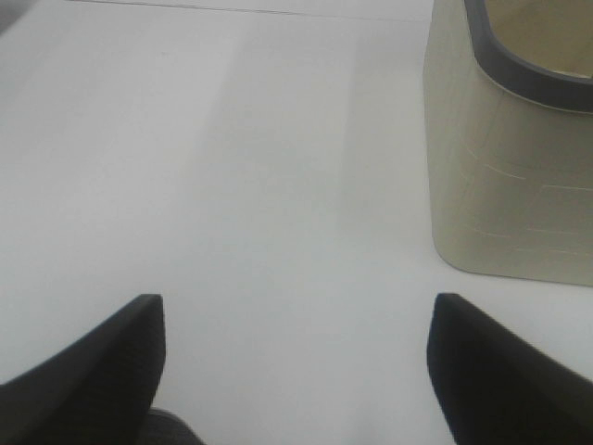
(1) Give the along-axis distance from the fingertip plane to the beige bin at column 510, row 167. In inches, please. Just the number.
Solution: 6.9
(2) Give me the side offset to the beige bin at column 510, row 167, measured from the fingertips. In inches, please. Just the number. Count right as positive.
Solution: +5.3
